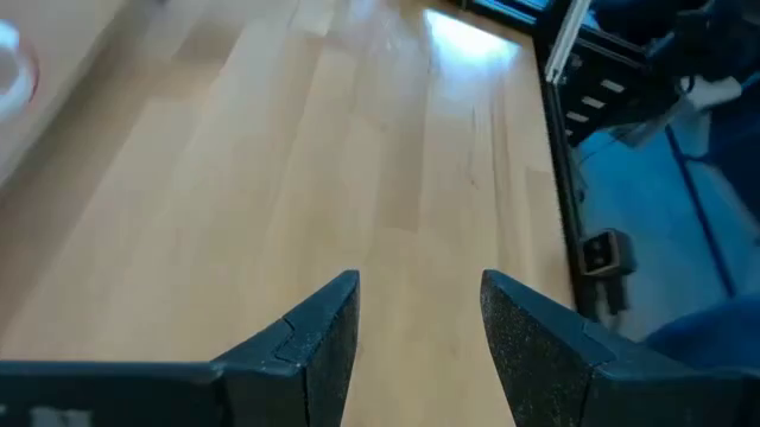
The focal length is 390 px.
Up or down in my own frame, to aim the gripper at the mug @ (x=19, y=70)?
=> To aim directly at the mug @ (x=19, y=70), the end effector must shift, in its own frame, up.
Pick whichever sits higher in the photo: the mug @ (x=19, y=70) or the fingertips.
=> In the photo, the mug @ (x=19, y=70) appears higher than the fingertips.
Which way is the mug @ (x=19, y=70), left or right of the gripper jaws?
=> To grasp the mug @ (x=19, y=70), the jaws have to slide left.
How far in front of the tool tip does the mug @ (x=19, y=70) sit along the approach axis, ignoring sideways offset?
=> Depth-wise, along the approach, the mug @ (x=19, y=70) lies in front of the fingers by 0.144 meters.
